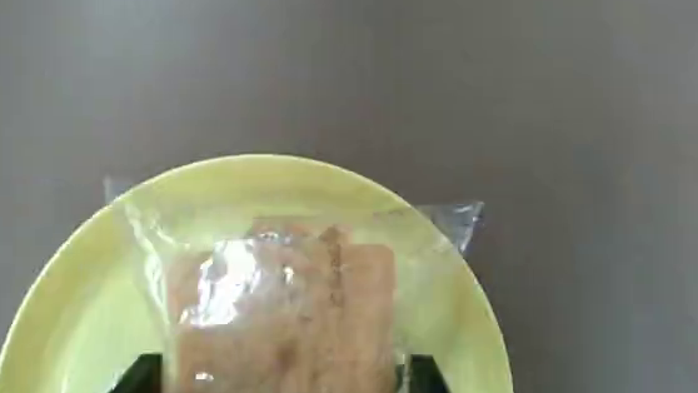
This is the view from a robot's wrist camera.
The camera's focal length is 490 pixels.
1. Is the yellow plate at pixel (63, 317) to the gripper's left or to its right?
left
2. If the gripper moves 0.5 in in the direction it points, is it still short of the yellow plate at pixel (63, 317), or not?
yes
